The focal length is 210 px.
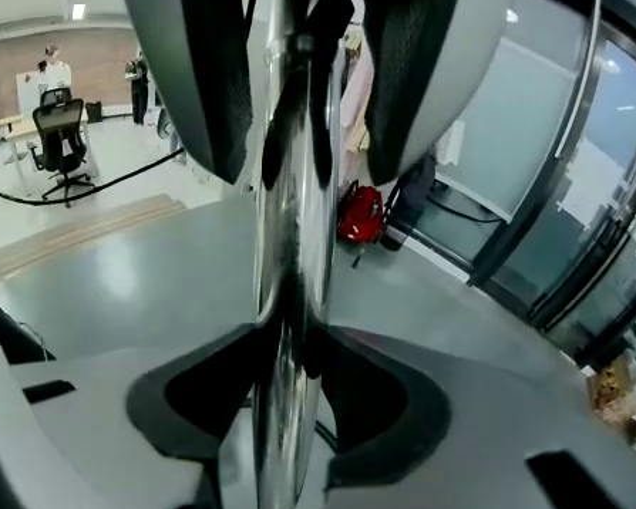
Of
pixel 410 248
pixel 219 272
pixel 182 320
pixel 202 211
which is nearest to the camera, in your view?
pixel 182 320

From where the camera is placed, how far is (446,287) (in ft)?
5.744

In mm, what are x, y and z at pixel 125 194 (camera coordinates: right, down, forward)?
(-2141, -626, 1813)

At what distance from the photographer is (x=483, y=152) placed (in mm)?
1399

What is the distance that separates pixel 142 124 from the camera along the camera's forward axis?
3506 millimetres

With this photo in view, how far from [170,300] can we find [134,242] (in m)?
0.602

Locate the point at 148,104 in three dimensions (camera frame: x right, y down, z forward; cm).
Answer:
(-372.5, -328.5, 324.2)

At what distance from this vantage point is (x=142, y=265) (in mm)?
1109

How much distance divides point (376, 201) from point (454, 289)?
1058mm

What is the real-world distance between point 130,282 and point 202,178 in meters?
1.771

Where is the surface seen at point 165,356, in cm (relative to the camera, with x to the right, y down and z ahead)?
(-67.2, 48.9, 81.7)

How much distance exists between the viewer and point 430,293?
1.642m

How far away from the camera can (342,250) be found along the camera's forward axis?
1739 mm

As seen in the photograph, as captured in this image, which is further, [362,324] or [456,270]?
[456,270]

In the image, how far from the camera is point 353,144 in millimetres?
1102

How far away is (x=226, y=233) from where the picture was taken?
60.37 inches

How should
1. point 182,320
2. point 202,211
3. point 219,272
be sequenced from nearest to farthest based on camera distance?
point 182,320 < point 219,272 < point 202,211

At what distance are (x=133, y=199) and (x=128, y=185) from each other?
0.419 metres

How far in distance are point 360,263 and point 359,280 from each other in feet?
0.614

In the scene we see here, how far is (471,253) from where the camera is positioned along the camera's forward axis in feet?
5.969

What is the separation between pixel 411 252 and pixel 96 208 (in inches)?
125.16

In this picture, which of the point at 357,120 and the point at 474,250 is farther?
the point at 474,250

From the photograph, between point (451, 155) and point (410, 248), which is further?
point (410, 248)
